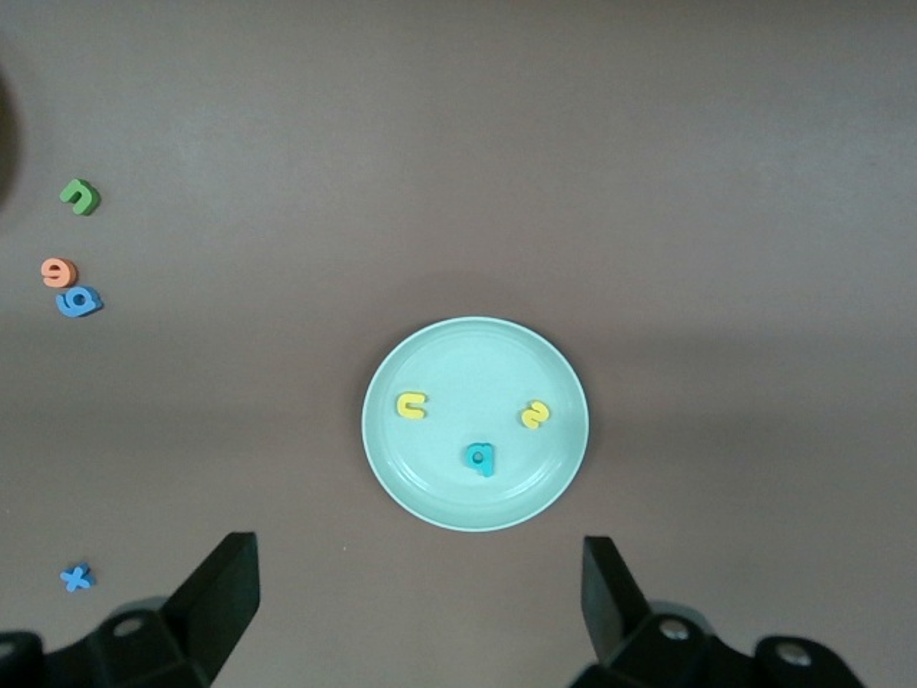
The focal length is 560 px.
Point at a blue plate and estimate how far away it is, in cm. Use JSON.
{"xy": [476, 414], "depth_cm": 50.6}
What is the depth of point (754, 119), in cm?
45.3
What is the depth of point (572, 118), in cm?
45.7
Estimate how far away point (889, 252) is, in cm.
47.2
